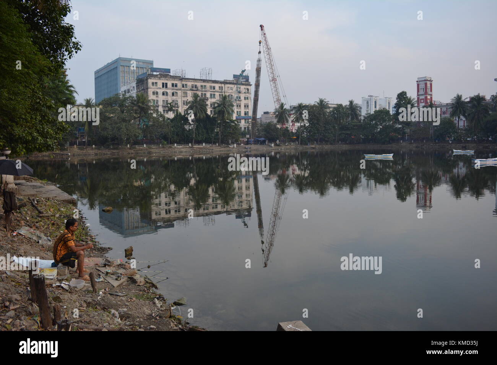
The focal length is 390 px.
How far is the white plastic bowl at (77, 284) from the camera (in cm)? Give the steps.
Edges: (69, 284), (85, 284)
Physical size ≈ 34.6 cm
Apparent size = 85 - 69 = 16 px
Depth = focal length * physical size / apparent size = 390 * 34.6 / 16 = 843.4 cm
